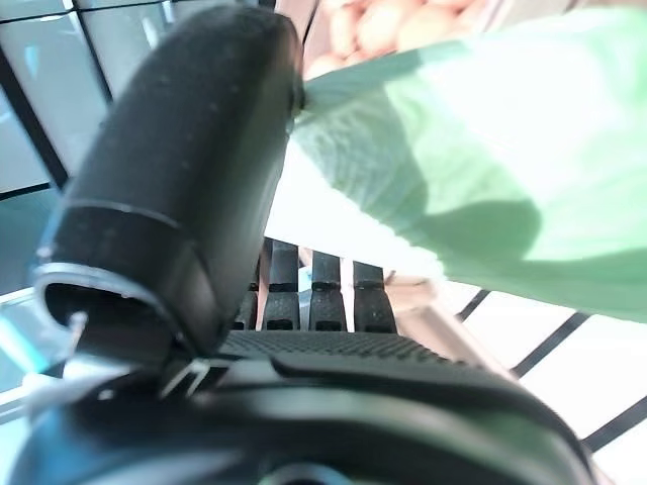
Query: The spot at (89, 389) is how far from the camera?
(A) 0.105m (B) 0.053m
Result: B
